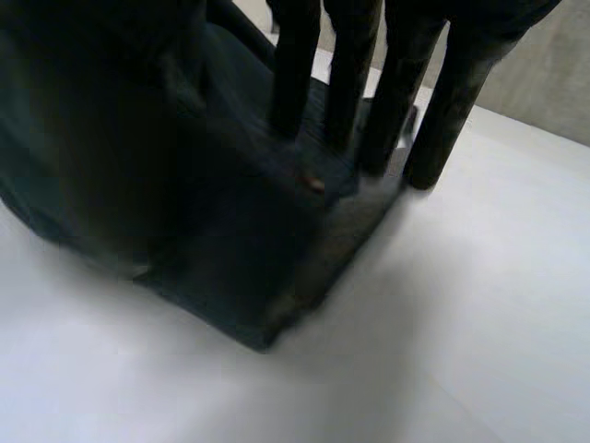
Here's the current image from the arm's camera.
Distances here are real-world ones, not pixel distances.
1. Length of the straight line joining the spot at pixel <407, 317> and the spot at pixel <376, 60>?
Somewhere around 653 millimetres.
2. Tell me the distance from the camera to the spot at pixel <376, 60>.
Maybe 709 millimetres.
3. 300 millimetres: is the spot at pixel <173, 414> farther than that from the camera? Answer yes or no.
No.
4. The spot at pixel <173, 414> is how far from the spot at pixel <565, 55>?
Estimated: 647 millimetres.
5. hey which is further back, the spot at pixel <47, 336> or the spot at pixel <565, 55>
The spot at pixel <565, 55>, I'd say.
